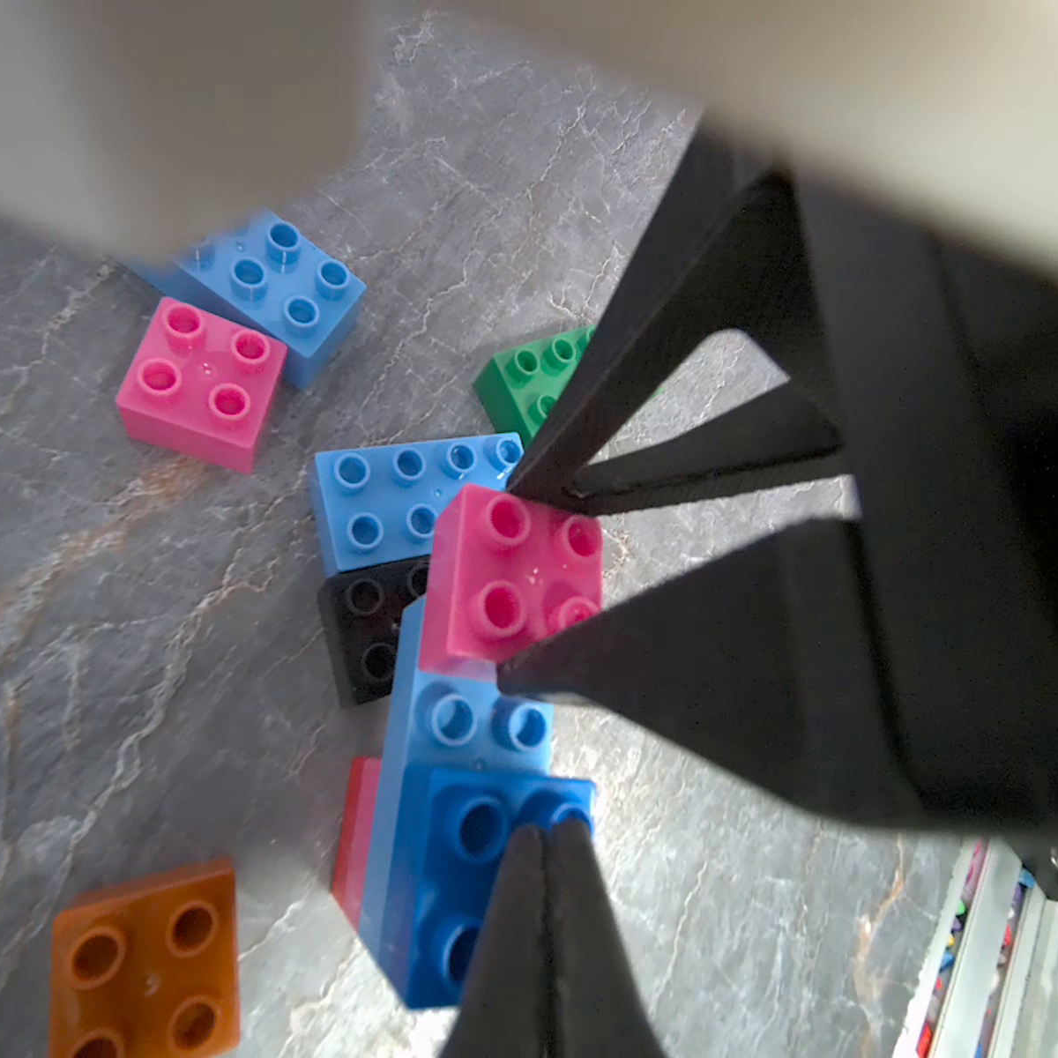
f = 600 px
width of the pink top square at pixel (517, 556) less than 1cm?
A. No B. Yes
A
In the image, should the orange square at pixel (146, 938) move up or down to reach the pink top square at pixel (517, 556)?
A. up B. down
A
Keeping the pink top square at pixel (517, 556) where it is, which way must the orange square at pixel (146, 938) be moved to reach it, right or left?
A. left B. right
B
